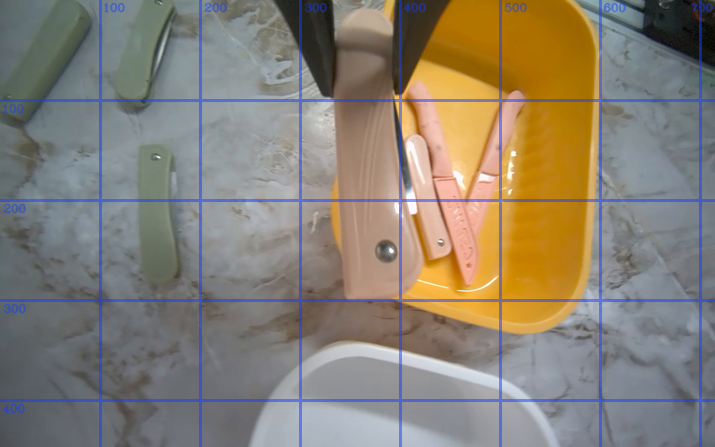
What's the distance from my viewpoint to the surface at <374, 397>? 18.6 centimeters
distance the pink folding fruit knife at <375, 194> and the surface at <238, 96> 20.2 centimeters
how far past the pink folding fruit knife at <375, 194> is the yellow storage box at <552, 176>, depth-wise 12.3 centimeters
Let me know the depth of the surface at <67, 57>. 20.0 centimeters
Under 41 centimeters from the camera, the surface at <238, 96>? yes
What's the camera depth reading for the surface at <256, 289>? 19.0 centimeters
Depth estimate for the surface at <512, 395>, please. 13.6 centimeters
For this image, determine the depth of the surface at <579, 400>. 20.9 centimeters
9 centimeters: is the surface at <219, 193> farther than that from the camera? yes
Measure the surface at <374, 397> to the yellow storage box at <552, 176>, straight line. 20.9 centimeters
